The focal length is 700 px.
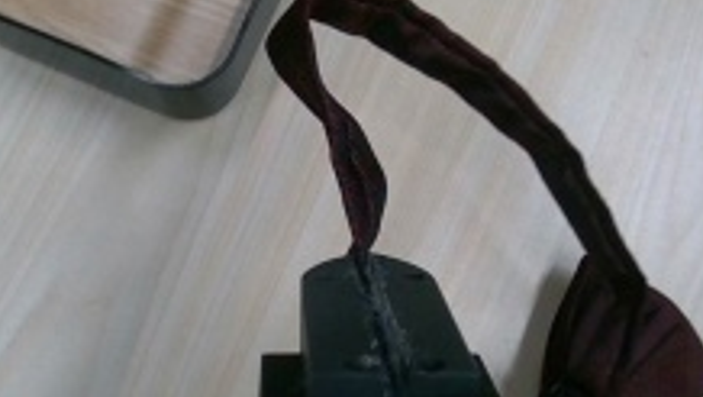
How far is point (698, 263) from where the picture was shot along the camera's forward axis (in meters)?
0.248

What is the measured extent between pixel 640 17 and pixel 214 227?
17.1 cm

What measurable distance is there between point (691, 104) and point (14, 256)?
241mm

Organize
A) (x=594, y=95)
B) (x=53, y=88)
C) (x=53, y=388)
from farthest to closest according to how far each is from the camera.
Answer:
1. (x=594, y=95)
2. (x=53, y=88)
3. (x=53, y=388)

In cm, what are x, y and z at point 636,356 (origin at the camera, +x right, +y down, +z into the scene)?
(8.8, 4.9, 22.0)

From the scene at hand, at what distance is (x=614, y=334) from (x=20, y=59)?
215mm

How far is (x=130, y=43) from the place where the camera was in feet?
0.770

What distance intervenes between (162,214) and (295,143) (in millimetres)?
51

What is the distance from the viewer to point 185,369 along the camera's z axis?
0.220 metres

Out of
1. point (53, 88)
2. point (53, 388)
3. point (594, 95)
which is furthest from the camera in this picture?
point (594, 95)

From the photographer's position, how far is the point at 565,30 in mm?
264

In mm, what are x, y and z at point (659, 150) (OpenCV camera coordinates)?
(108, -16, 257)

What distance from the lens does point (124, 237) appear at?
0.229m

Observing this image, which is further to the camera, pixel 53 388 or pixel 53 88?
pixel 53 88

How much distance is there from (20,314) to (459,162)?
15.6 centimetres

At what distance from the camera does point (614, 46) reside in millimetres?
265

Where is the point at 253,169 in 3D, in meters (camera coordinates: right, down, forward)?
(-0.034, -0.010, 0.239)

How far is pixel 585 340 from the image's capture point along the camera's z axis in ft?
0.697

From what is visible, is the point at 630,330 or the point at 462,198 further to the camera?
the point at 462,198

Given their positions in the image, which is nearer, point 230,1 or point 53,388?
point 53,388

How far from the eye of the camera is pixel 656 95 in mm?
262

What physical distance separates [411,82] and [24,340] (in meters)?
0.158

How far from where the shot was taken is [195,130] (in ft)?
0.787
